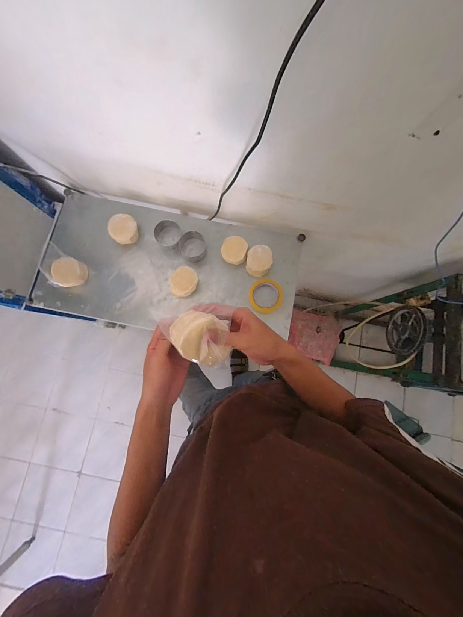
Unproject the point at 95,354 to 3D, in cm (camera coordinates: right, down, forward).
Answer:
(-83.0, 27.9, 142.4)

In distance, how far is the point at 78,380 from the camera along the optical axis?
142.7cm

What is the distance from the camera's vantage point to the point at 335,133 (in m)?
0.444

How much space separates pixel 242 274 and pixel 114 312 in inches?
16.28

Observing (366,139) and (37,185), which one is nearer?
(366,139)

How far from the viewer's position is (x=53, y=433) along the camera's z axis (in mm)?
1400

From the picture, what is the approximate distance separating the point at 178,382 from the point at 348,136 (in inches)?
21.61

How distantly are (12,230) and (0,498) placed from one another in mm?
1595

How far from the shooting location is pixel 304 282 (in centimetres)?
137.2

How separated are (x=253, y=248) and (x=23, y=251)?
73.1cm

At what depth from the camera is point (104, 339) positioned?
1.420 meters

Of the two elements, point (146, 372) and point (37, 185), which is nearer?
point (146, 372)

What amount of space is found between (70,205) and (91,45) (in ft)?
1.633

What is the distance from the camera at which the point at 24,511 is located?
130.8 cm

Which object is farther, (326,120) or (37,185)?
(37,185)

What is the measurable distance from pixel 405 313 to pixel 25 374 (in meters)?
2.048

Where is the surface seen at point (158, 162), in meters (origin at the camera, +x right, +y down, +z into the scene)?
(-0.182, -0.366, 0.585)

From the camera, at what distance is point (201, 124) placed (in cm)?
45.1

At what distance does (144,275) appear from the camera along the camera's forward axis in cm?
73.7

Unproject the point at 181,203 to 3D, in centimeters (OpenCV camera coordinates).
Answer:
(-15.6, -32.5, 72.5)

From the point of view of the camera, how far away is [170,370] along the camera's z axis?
381 millimetres

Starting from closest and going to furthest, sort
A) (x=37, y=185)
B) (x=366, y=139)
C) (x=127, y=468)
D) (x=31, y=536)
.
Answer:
(x=127, y=468) < (x=366, y=139) < (x=37, y=185) < (x=31, y=536)

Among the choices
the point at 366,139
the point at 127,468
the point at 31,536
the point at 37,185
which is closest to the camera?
the point at 127,468
